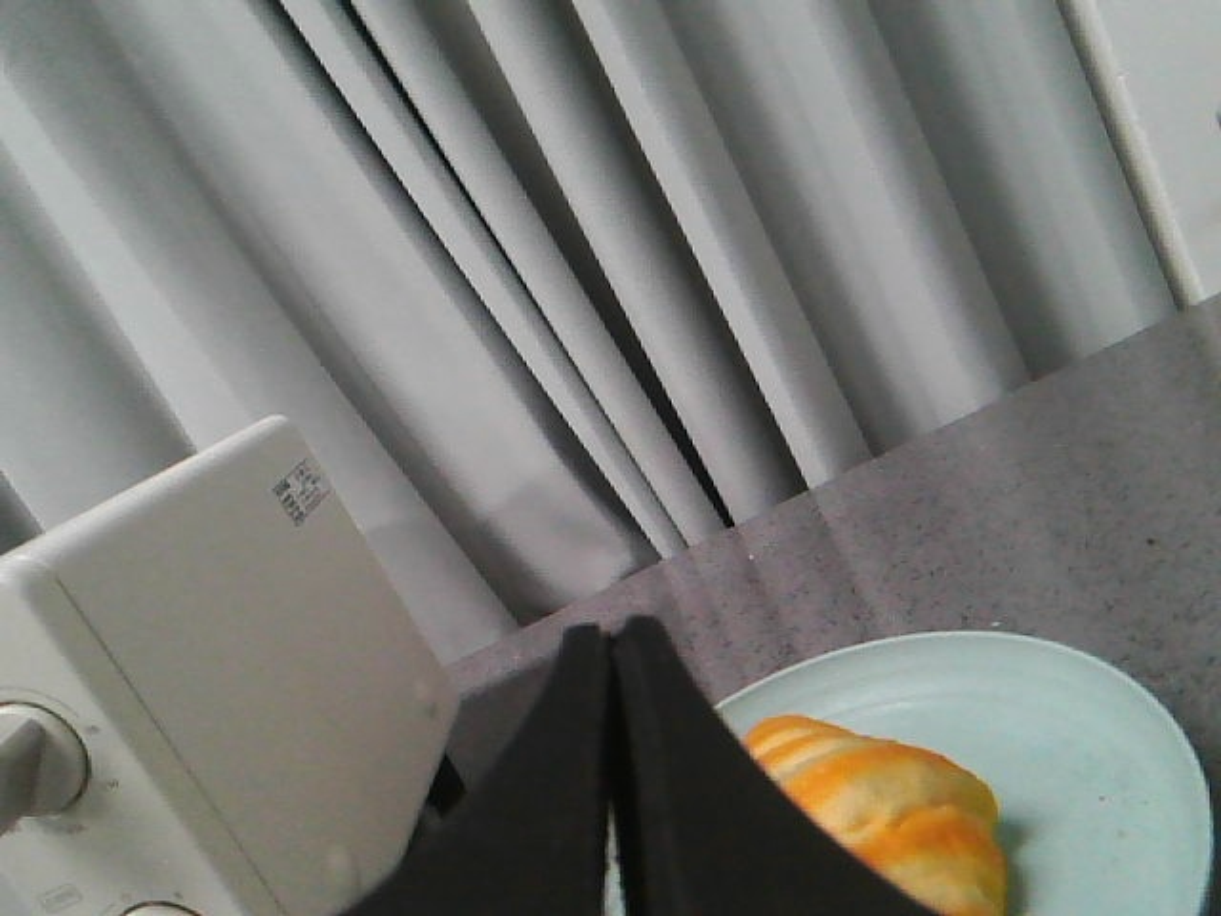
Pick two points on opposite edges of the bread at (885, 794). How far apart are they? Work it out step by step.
Real span ≈ 8.9 cm
Opposite edges: (777, 716), (1008, 883)
Span in pixels = √((1008 - 777)² + (883 - 716)²) = 285 px
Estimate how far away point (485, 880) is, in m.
0.06
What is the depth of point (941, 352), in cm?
62.3
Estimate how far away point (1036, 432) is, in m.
0.55
